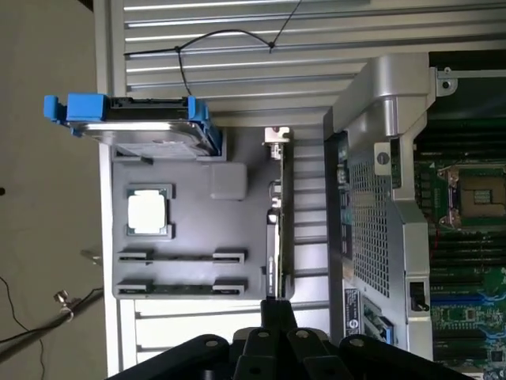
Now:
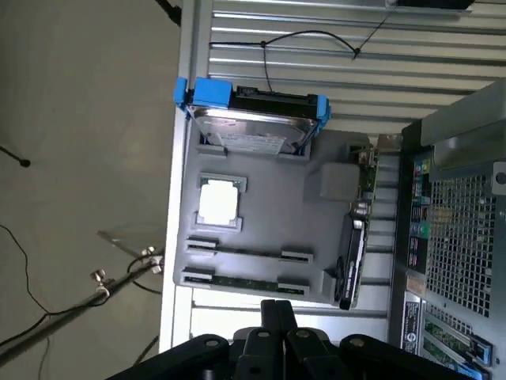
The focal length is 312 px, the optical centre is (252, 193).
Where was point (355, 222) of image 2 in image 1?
[270, 216]
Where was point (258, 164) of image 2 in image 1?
[183, 169]
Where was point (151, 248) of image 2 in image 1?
hidden
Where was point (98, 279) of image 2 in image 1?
[61, 300]
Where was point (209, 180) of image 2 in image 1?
[136, 191]
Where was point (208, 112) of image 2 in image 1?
[89, 126]
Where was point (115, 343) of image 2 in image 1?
hidden
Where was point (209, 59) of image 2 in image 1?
[126, 71]
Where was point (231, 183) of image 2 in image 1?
[157, 191]
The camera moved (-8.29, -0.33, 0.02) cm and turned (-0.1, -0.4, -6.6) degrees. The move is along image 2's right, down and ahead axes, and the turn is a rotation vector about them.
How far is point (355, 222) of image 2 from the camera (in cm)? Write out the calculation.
In image 1: (270, 216)
Lens distortion: small
Corrected for the turn = (270, 216) rotated by (0.1, 0.4, 6.6) degrees = (269, 218)
Disparity in x = 269 - 355 = -86 px
Pixels from centre = 269 - 252 = 17 px
Depth = (focal length · move right - pixels from centre · move ahead) / disparity = (312 · (-8.29) - 17 · 0.02) / (-86) = (-2586.48 - 0.34) / (-86) = -2586.82 / (-86) = 30.1 cm
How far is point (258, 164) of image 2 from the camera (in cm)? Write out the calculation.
In image 1: (183, 169)
Lens distortion: small
Corrected for the turn = (183, 169) rotated by (0.1, 0.4, 6.6) degrees = (189, 161)
Disparity in x = 189 - 258 = -69 px
Pixels from centre = 189 - 252 = -63 px
Depth = (focal length · move right - pixels from centre · move ahead) / disparity = (312 · (-8.29) - (-63) · 0.02) / (-69) = (-2586.48 - (-1.26)) / (-69) = -2585.22 / (-69) = 37.5 cm
